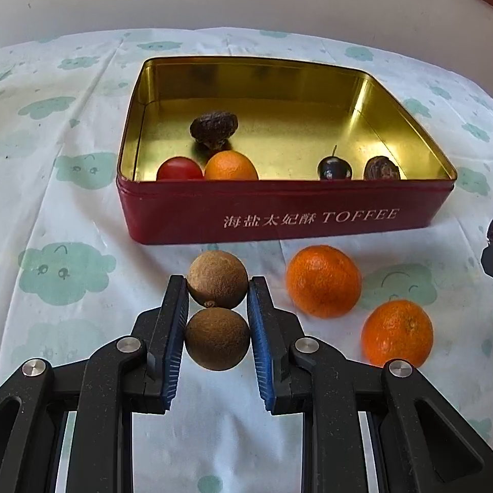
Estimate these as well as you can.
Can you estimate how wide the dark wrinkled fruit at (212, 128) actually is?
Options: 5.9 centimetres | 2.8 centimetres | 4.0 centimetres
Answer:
2.8 centimetres
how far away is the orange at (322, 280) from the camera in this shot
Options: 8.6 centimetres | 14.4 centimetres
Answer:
14.4 centimetres
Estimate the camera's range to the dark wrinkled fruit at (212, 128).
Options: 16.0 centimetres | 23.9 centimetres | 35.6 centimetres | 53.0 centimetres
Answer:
23.9 centimetres
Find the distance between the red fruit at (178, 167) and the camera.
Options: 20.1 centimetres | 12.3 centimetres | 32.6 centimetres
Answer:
20.1 centimetres
